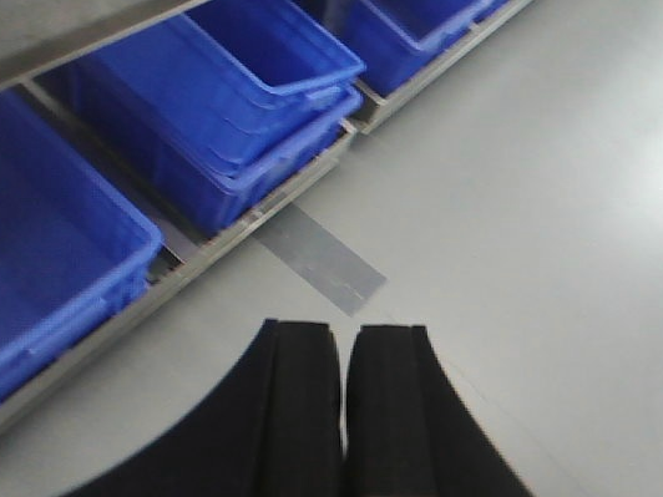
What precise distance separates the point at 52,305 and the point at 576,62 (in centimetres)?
184.8

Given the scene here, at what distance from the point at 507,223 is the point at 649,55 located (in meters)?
1.228

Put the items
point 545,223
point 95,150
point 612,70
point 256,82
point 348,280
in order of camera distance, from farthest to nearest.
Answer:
point 612,70
point 545,223
point 348,280
point 95,150
point 256,82

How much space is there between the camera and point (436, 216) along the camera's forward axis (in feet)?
4.971

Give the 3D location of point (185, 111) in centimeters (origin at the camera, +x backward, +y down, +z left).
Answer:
(-89.4, -20.0, 21.4)

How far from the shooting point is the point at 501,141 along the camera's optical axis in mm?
1771

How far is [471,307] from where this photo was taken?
139.5 cm

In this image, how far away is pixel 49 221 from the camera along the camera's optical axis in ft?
3.347

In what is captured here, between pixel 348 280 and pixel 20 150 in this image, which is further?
pixel 348 280

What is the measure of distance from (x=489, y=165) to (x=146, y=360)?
3.479 ft

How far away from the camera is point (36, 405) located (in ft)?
3.384

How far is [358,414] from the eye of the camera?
98mm

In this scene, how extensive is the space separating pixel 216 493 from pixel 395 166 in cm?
155.2

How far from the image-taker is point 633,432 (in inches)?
52.61

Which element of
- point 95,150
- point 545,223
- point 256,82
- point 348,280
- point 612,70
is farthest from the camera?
point 612,70

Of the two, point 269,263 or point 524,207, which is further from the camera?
point 524,207

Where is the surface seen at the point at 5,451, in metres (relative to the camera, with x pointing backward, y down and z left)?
(-0.972, 0.316, 0.507)

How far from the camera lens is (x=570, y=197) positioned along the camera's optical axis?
1714mm

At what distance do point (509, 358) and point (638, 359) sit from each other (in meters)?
0.350

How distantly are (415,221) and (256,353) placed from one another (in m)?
1.392

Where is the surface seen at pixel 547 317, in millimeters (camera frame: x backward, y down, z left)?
(-1439, 158, -499)

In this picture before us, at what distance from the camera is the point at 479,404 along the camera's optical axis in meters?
1.299

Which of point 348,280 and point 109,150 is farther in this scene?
point 348,280
